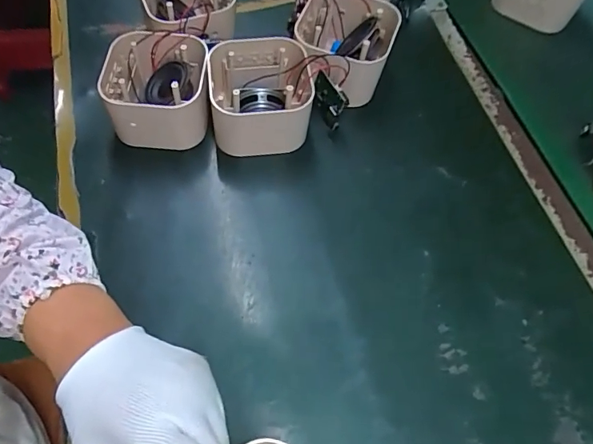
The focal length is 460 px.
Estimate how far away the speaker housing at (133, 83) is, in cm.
42.9
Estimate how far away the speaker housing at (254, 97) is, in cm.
42.6
